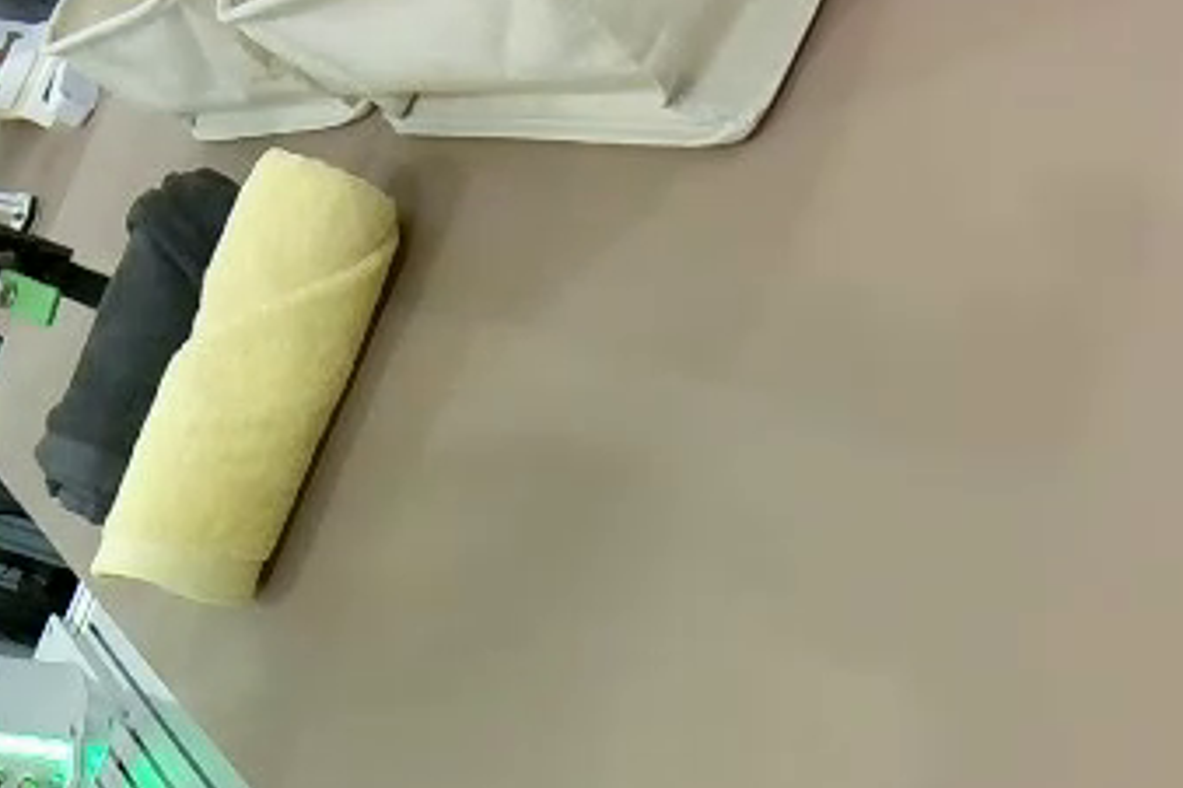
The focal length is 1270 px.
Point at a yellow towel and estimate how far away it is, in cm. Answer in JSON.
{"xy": [299, 274], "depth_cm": 55.8}
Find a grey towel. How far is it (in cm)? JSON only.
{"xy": [141, 327], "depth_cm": 68.9}
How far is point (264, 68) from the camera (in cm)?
64.6
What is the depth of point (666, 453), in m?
0.418
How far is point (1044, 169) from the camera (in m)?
0.322
